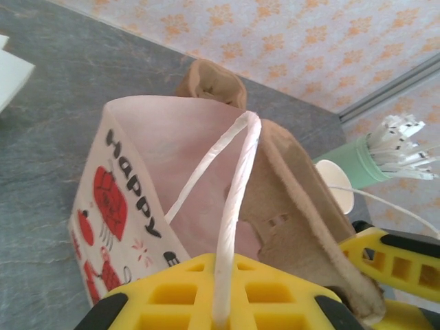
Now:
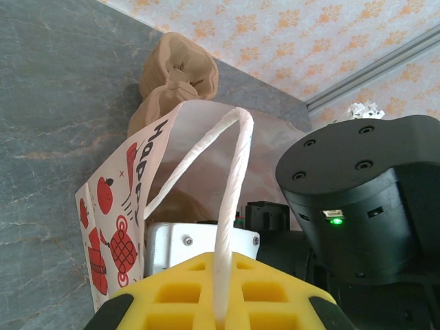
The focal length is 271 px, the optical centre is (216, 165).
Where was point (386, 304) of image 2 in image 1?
moved
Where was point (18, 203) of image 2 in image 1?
[66, 223]
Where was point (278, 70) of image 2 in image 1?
[308, 84]
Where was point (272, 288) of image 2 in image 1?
on the gripper
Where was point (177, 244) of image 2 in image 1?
hidden
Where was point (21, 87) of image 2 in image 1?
[69, 118]
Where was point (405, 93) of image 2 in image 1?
out of view
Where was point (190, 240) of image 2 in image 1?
hidden
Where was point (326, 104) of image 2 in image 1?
[360, 115]
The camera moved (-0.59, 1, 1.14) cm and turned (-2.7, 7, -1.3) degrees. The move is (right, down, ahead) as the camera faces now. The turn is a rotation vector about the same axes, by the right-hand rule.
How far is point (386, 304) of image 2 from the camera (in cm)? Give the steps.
Match in image 1: it moved, so can't triangulate
Estimated depth ≈ 13.5 cm
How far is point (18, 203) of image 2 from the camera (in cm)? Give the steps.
Match in image 1: (66, 223)
Lens distortion: small
Corrected for the turn = (66, 223) rotated by (2.7, -7, 1.3) degrees = (20, 210)
Disparity in y = 210 − 203 = 7 px, too small to triangulate
Estimated depth ≈ 30.6 cm
